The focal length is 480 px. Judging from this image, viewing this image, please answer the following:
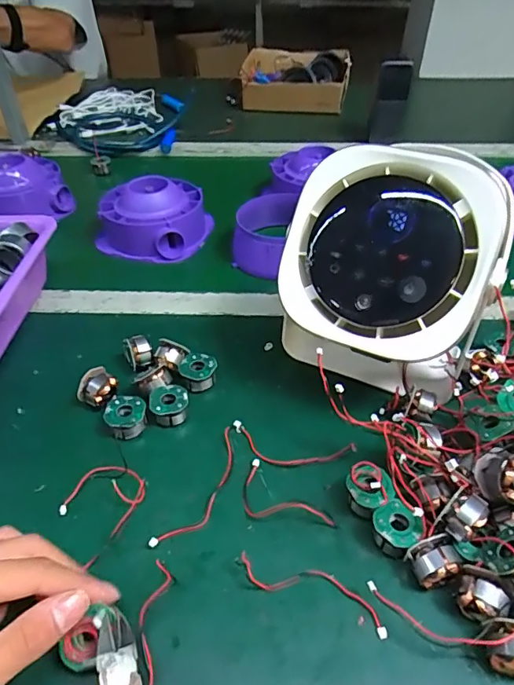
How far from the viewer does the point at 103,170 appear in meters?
0.746

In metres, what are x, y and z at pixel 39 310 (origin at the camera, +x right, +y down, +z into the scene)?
(-0.233, -0.034, 0.516)

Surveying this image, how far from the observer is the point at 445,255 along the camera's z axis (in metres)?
0.322

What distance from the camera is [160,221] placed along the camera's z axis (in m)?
0.569

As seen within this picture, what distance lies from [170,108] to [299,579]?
914 millimetres

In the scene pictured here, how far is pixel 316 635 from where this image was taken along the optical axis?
283mm

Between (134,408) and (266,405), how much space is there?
112 millimetres

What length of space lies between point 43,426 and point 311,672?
0.881 feet

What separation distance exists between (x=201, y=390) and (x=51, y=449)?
12.9 centimetres

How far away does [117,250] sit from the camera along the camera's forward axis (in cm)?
59.3

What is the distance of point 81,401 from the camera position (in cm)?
40.8

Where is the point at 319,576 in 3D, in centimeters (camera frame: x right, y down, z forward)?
(4.0, 15.0, 30.8)

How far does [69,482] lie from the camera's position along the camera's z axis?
35.8 centimetres

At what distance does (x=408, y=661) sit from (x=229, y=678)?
0.101 meters

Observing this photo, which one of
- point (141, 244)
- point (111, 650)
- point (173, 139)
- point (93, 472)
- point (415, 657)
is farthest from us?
point (173, 139)

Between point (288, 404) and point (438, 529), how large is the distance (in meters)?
0.160

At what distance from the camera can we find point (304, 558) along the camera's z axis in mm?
317

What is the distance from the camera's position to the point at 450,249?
1.050 ft

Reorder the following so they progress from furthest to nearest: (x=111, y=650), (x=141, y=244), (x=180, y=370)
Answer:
(x=141, y=244), (x=180, y=370), (x=111, y=650)

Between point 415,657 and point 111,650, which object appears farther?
point 415,657

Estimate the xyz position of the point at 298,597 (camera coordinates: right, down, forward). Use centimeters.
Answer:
(2.6, 15.8, 29.9)

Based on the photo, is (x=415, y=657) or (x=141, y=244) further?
(x=141, y=244)
